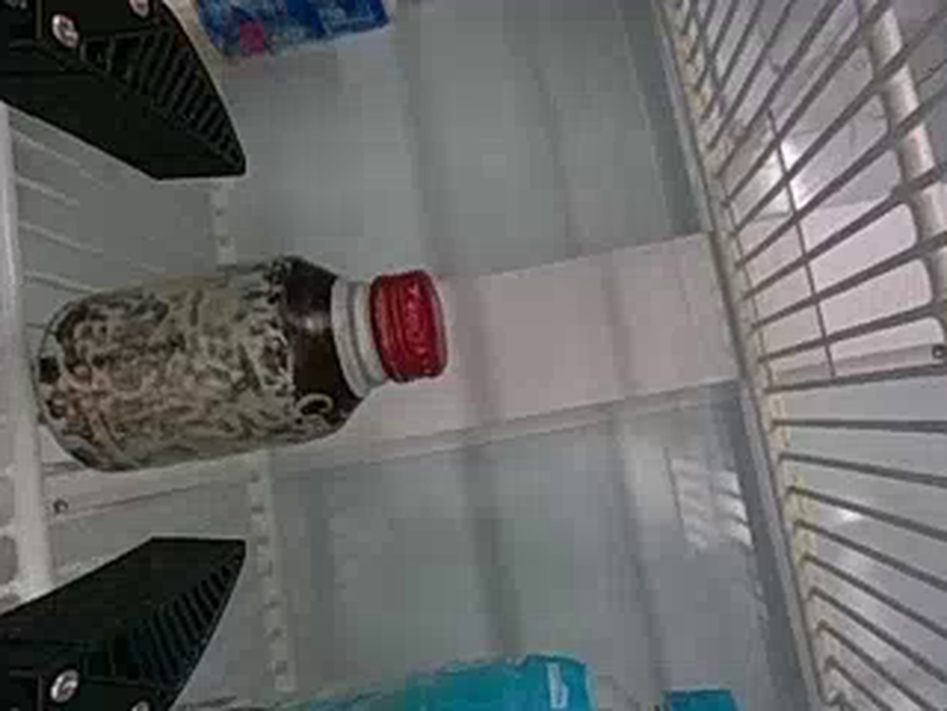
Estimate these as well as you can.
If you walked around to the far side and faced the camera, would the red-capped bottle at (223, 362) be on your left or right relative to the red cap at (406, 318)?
right
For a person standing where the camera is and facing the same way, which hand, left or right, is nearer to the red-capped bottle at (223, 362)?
left
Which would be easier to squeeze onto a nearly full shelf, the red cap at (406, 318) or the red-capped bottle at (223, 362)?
the red cap
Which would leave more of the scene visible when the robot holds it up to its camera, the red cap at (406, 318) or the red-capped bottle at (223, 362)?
the red cap
